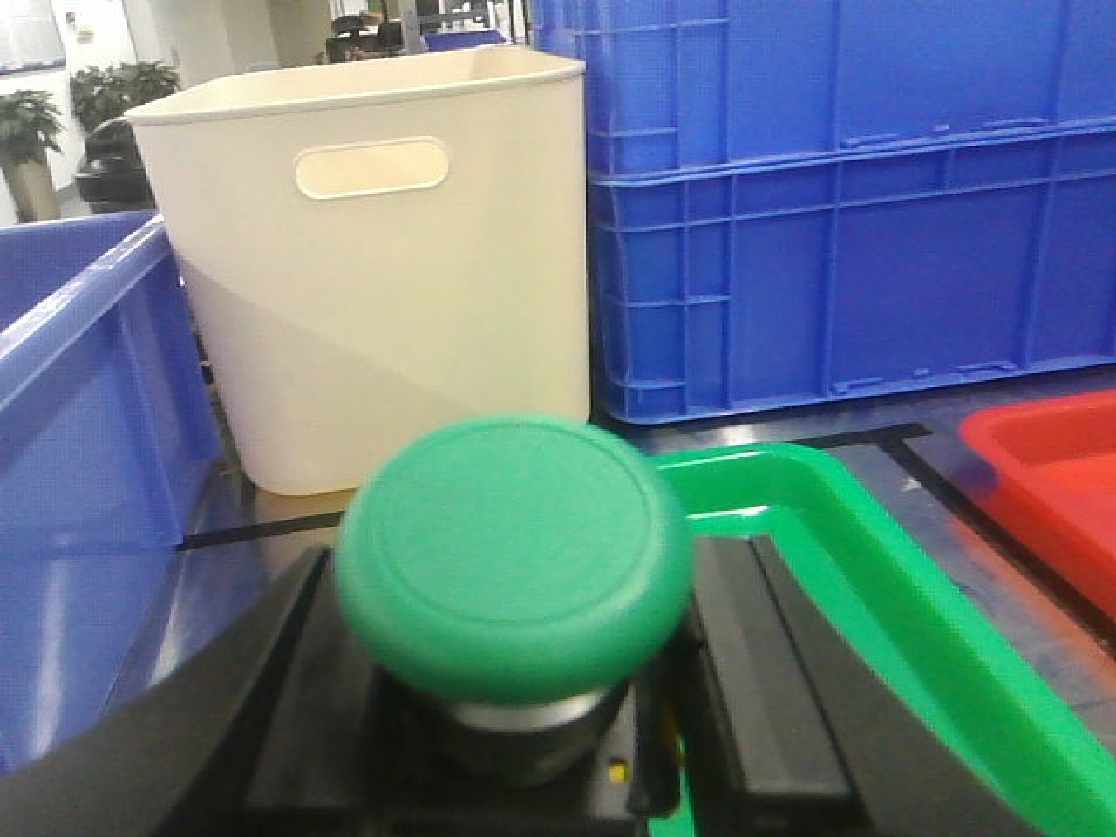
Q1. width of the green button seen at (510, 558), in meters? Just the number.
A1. 0.04

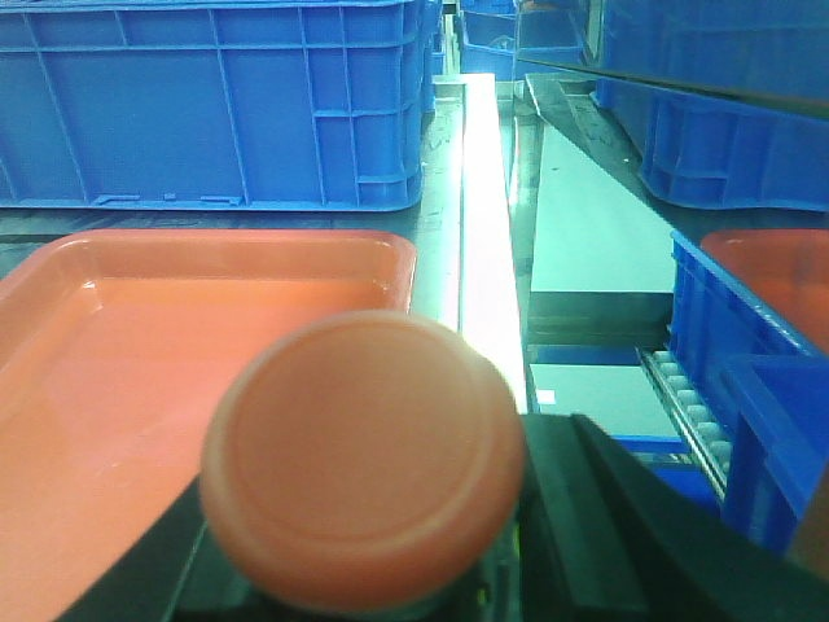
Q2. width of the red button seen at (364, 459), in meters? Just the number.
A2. 0.04

